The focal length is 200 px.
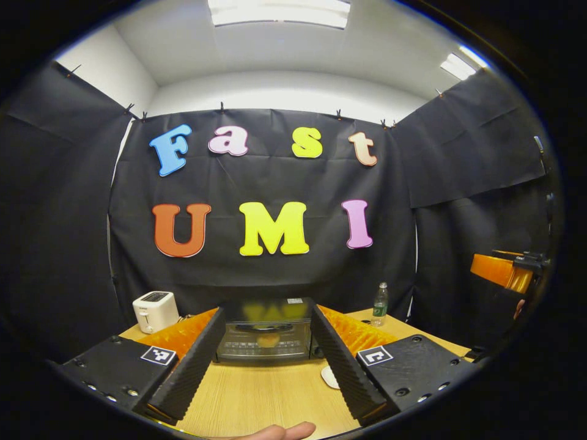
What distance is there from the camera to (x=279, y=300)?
57.3 centimetres

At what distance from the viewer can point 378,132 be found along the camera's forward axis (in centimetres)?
110.0

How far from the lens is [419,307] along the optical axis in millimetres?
848

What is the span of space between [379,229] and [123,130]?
5.208ft

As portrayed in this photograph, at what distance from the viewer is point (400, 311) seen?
955mm

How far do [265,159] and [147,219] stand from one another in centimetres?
69.9

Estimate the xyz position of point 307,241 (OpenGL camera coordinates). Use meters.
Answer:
(0.071, -0.115, -0.936)

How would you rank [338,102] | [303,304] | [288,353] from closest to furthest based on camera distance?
[288,353] < [303,304] < [338,102]

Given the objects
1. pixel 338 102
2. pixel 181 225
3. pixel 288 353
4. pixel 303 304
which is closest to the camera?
pixel 288 353

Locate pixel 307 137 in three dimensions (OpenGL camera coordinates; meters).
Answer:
(0.090, 0.538, -1.029)

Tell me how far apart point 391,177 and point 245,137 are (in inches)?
34.67

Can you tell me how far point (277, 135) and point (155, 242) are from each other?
90.2 cm

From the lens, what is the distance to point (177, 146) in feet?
2.854

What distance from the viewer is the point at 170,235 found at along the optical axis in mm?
784

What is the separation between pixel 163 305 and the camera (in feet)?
1.677

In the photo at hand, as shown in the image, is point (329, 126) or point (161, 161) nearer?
point (161, 161)

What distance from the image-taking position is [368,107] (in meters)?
1.226

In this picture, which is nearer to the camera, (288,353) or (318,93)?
(288,353)

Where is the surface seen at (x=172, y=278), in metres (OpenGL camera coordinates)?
(-0.560, -0.315, -0.746)

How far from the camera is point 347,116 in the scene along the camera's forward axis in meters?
1.183

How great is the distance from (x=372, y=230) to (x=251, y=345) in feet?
2.791

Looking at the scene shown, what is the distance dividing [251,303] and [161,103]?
5.730 ft

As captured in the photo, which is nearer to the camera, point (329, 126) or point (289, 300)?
point (289, 300)
